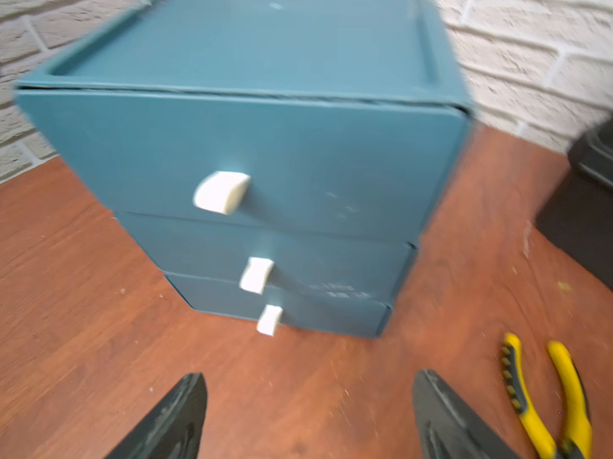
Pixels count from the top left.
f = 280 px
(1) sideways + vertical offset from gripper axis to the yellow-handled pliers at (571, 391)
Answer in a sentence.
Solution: Move 20.8 cm right and 12.4 cm down.
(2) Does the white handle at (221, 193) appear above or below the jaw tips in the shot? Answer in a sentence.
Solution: In the shot, the white handle at (221, 193) is above the jaw tips.
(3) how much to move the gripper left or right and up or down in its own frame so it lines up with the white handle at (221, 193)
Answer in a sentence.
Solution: It's 4.0 cm left and 4.7 cm up.
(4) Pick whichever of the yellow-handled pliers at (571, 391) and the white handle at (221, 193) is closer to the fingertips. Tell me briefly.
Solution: closer: the white handle
